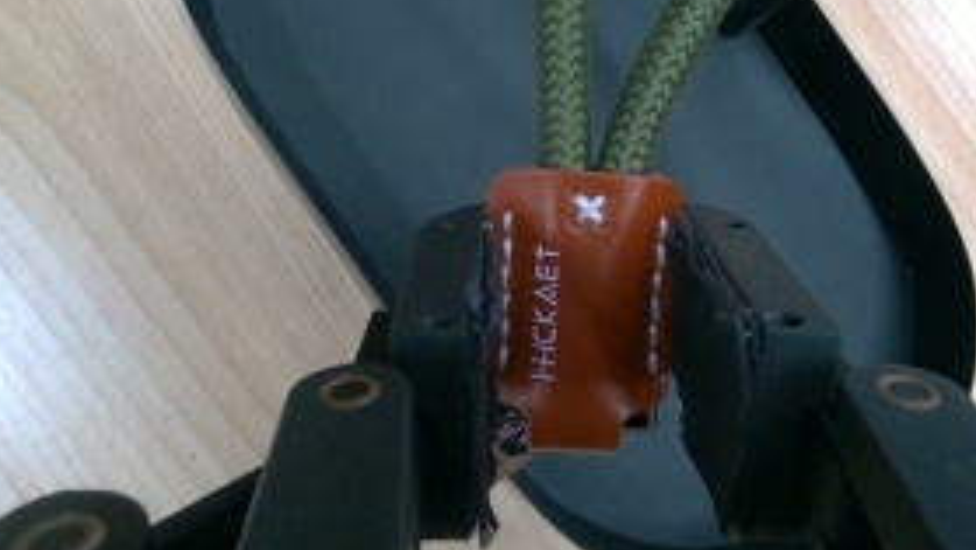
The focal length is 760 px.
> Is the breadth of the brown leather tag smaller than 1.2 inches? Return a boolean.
True
